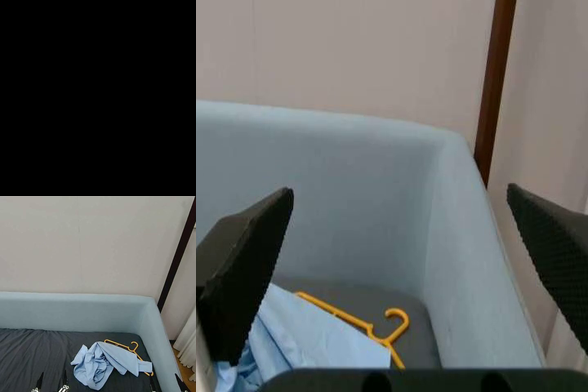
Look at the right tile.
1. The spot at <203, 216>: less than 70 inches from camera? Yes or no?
Yes
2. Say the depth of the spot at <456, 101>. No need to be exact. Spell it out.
Thirty-five inches
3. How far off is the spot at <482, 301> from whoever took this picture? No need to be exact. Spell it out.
Eighteen inches
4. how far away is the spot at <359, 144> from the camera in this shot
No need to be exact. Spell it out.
Thirty inches
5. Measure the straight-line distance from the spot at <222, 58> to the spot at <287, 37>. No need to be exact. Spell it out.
Nine inches
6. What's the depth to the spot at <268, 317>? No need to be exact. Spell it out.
Seventeen inches
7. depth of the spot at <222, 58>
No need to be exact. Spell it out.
Thirty-three inches
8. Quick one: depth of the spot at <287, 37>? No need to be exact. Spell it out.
Thirty-two inches
